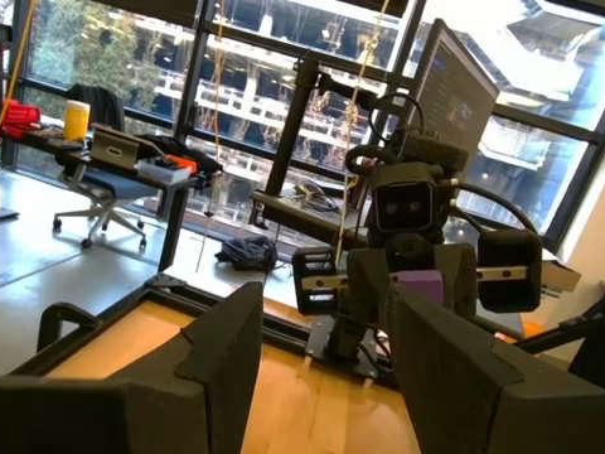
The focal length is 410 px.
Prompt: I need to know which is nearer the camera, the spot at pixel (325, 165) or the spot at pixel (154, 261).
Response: spot at pixel (154, 261)

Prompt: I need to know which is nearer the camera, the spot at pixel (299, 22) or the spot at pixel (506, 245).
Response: spot at pixel (506, 245)

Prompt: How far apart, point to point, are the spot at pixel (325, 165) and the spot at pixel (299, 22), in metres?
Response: 1.2

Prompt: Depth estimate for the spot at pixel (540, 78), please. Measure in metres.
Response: 3.3

